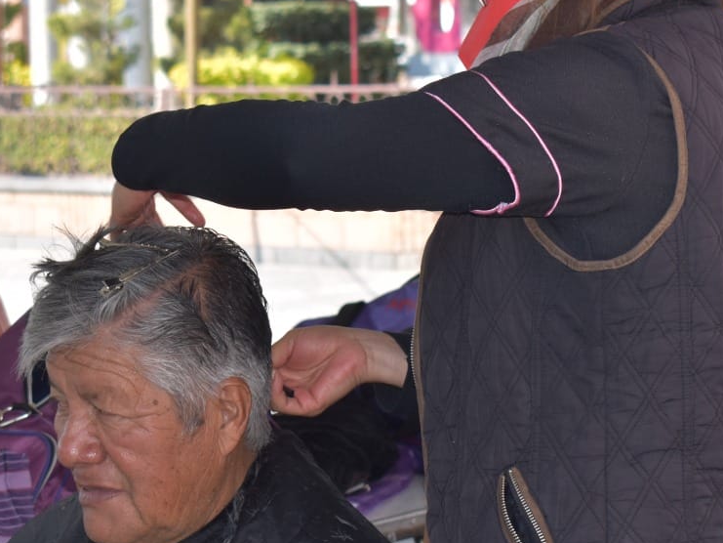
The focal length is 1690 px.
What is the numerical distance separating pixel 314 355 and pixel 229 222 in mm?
10387

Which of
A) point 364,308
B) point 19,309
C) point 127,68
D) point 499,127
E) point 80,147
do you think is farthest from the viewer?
point 127,68

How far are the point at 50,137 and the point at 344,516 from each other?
1273cm

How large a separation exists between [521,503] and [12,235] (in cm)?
1238

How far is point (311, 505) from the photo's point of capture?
2.02 metres

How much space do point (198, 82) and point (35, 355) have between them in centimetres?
1496

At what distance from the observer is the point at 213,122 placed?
141 cm

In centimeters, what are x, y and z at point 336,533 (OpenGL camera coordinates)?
(-3, -31, -199)

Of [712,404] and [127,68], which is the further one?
[127,68]

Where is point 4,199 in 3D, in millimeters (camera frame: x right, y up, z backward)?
(-2851, 572, -13434)

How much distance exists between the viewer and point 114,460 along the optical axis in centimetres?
194

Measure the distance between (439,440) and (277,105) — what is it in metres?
0.37

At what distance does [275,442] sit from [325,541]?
18cm

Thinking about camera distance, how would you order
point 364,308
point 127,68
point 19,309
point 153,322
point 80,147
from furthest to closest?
point 127,68
point 80,147
point 19,309
point 364,308
point 153,322

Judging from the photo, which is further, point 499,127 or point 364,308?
point 364,308

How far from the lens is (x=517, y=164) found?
53.9 inches

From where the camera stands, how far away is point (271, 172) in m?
1.38

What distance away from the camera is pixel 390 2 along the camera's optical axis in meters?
22.6

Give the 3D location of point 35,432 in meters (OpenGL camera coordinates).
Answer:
(-0.52, -0.26, -2.70)

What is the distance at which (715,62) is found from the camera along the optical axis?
1501mm

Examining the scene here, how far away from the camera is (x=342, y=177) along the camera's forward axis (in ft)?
4.47

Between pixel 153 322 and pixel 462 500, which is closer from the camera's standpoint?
pixel 462 500

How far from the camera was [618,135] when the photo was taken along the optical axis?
4.65 ft
